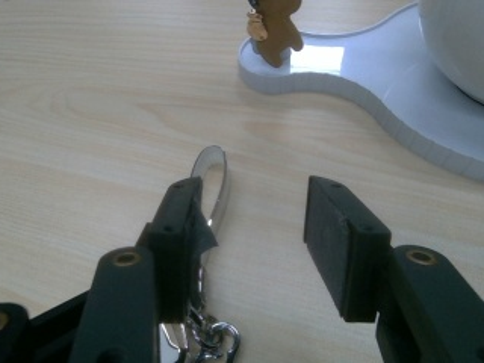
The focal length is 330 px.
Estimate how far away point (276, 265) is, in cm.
17.0
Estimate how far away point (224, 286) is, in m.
0.168
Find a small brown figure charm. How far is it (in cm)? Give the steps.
Location: (273, 31)
Edges: (248, 34), (300, 34)
Size in the image = 300 - 248 = 52 px
Physical size: about 3.4 cm
Distance = focal length * physical size / size in the image = 330 * 3.4 / 52 = 21.6 cm
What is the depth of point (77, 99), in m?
0.265
